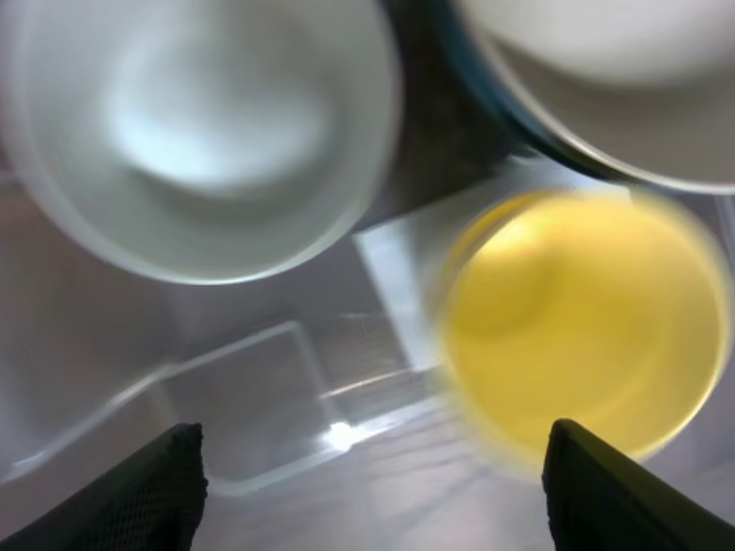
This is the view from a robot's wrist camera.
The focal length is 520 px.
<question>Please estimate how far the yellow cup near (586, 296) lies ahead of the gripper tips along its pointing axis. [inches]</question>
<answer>~3.4 inches</answer>
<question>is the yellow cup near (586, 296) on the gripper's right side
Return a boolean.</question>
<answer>true</answer>
